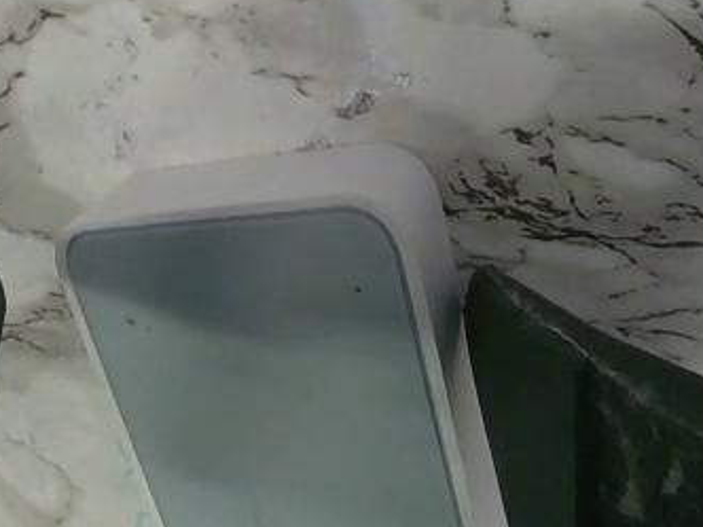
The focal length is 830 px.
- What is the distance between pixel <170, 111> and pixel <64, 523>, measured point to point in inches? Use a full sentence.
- The actual distance between pixel <170, 111> and pixel <64, 523> is close to 5.1 inches.
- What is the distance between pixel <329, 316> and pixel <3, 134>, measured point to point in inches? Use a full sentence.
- The actual distance between pixel <329, 316> and pixel <3, 134> is close to 3.3 inches.
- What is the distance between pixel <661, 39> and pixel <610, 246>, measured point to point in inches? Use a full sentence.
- The actual distance between pixel <661, 39> and pixel <610, 246> is close to 1.4 inches.
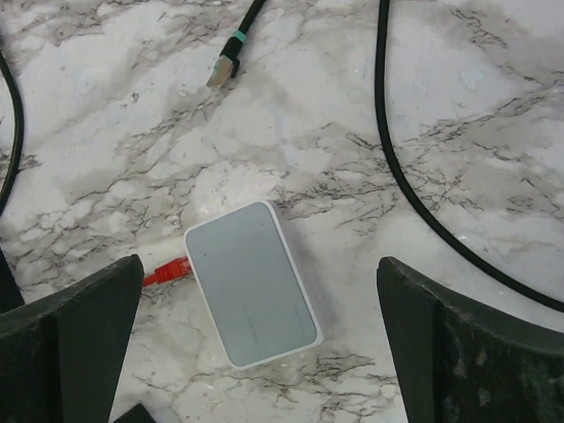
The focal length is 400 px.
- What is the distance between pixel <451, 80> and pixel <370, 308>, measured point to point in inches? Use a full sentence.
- The actual distance between pixel <451, 80> and pixel <370, 308> is close to 6.3 inches.
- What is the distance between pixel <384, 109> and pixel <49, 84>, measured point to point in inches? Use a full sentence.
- The actual distance between pixel <384, 109> and pixel <49, 84> is close to 10.8 inches.
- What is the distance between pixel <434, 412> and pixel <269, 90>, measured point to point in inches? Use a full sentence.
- The actual distance between pixel <434, 412> and pixel <269, 90> is close to 9.5 inches.
